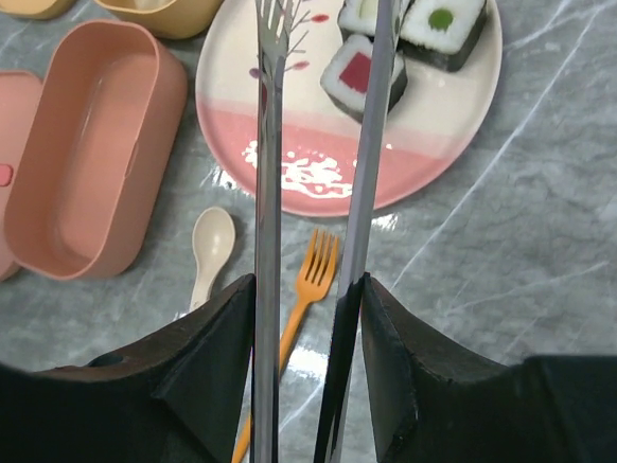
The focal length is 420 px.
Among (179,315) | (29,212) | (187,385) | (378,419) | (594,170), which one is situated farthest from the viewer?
(29,212)

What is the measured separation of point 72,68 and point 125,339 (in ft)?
0.710

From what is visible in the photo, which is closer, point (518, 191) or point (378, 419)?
point (378, 419)

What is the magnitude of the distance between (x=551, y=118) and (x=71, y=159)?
0.358 m

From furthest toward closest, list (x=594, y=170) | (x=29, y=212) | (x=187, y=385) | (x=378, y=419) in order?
1. (x=29, y=212)
2. (x=594, y=170)
3. (x=378, y=419)
4. (x=187, y=385)

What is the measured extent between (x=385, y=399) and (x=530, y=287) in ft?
0.613

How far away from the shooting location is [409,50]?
259mm

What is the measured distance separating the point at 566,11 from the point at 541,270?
0.161 meters

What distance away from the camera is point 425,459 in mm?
62

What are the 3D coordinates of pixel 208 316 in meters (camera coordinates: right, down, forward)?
(-0.025, 0.021, 0.105)

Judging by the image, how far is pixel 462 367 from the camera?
0.228 ft

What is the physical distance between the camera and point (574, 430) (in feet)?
0.096

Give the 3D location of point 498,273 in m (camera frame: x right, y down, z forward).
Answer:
(0.113, 0.025, 0.244)

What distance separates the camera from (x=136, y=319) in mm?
320

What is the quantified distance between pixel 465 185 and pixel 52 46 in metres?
0.381

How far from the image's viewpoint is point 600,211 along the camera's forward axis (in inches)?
9.09

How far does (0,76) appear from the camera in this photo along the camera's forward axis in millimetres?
386

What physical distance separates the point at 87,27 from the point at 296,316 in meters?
0.265

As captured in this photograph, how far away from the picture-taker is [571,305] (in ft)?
0.754

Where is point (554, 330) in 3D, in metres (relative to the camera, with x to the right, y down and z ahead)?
(0.140, 0.056, 0.231)

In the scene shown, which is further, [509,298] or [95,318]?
[95,318]

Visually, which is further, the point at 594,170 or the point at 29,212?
the point at 29,212

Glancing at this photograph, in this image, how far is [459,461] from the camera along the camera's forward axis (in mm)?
50
